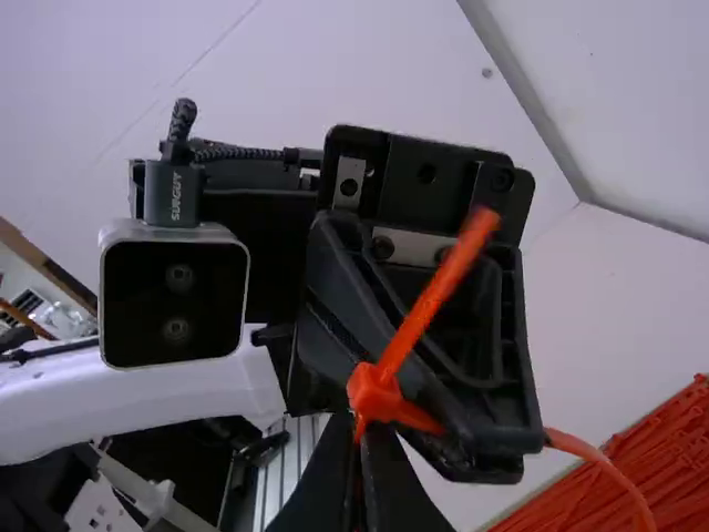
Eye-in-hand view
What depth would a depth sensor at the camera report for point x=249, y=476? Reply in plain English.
In this image, the depth of point x=249, y=476 is roughly 214.3 cm.
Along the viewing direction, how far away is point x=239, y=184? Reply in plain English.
The camera sees point x=239, y=184 at a depth of 16.2 cm.
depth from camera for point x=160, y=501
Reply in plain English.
In this image, the depth of point x=160, y=501 is roughly 99.1 cm.
